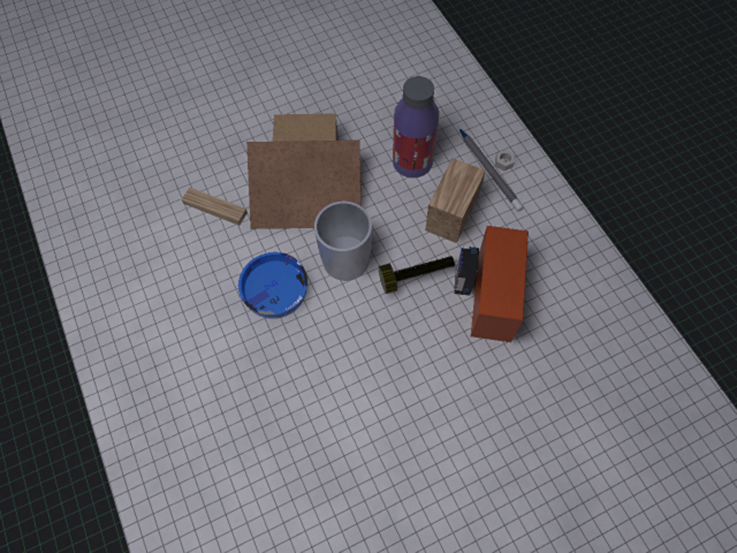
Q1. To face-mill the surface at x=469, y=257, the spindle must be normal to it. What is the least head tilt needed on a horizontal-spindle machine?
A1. about 90°

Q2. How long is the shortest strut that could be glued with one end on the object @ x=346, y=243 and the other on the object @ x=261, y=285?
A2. about 1.9 centimeters

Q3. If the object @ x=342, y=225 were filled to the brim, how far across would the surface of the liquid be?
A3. about 4.9 centimeters

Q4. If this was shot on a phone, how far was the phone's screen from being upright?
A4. about 64°

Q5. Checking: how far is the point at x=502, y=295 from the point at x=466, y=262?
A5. about 4.6 centimeters

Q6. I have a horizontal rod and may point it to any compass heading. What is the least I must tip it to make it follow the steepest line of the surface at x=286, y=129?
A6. about 0°

